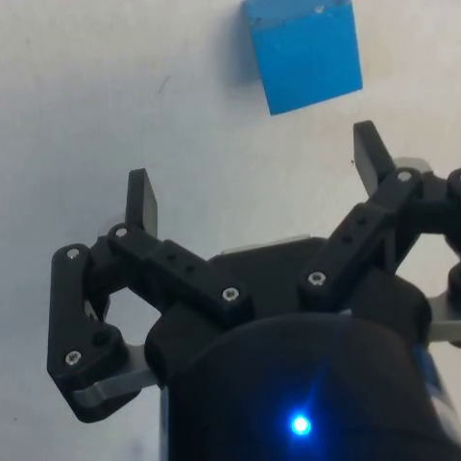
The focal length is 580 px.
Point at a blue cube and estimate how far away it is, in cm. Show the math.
Location: (303, 52)
Edges: (257, 58), (357, 35)
Size in the image = √((357 − 257)² + (58 − 35)²) = 103 px
Physical size ≈ 4.9 cm
Depth = focal length × physical size / size in the image = 580 × 4.9 / 103 = 27.6 cm
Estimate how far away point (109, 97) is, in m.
0.368
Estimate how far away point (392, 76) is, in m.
0.359
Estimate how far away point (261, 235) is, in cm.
43.9
